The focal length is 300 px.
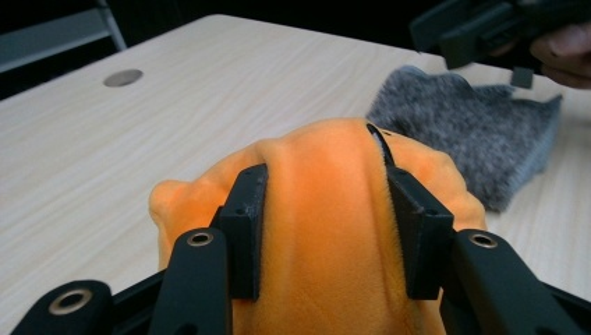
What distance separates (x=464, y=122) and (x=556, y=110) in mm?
84

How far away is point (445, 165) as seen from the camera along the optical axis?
0.361 ft

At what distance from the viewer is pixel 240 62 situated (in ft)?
1.355

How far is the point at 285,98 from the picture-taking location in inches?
13.36

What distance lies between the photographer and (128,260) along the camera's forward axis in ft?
0.667

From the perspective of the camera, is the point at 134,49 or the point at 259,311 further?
the point at 134,49

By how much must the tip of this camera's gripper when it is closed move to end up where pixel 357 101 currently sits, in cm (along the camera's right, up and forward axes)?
(5.7, 7.9, 21.3)

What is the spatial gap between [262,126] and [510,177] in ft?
0.694

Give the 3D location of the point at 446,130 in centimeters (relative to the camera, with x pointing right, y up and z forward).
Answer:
(11.7, 2.9, 23.3)

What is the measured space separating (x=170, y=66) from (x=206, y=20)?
183 mm

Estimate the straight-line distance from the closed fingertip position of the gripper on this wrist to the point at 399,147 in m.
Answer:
0.035

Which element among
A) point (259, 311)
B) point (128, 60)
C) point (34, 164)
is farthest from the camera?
point (128, 60)

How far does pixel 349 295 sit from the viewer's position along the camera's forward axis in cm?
7.8

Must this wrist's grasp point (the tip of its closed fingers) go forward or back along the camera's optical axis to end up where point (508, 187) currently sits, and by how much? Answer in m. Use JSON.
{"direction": "forward", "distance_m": 0.092}

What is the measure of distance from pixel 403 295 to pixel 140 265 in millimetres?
183

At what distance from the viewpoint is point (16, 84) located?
1.634 metres

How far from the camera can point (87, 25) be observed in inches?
65.99

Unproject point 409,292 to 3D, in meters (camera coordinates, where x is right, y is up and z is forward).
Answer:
(0.028, -0.031, 0.075)

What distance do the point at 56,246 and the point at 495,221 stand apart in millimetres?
311

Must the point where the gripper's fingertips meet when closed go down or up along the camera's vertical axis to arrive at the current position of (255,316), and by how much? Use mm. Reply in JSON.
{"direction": "down", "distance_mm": 30}

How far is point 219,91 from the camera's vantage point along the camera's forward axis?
36.0 centimetres

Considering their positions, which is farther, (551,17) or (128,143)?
(128,143)

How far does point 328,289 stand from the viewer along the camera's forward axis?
79mm

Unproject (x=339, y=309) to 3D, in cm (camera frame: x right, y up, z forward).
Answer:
(1.1, -3.6, 7.7)

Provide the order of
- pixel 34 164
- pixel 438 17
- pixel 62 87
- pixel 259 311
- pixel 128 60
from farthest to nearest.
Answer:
pixel 128 60 → pixel 62 87 → pixel 34 164 → pixel 438 17 → pixel 259 311

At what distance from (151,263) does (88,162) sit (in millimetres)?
141
